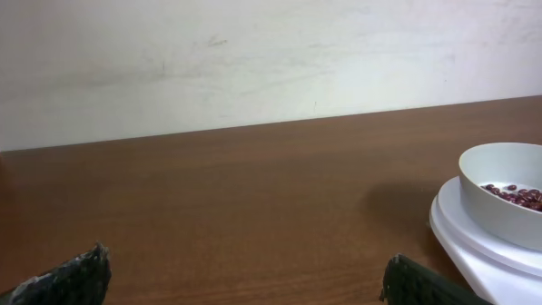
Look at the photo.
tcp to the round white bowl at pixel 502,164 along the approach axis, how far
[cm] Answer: 20.3 cm
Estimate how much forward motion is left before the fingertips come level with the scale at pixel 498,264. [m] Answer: 0.115 m
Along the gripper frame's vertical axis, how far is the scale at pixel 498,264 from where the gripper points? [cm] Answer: 11.4 cm down
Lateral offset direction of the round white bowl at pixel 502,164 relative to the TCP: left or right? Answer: right
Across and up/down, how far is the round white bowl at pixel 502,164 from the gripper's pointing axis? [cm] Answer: 26.2 cm right, 6.2 cm down
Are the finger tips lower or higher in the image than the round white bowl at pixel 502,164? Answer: lower
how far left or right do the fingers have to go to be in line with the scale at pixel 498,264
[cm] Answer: 21.0 cm right
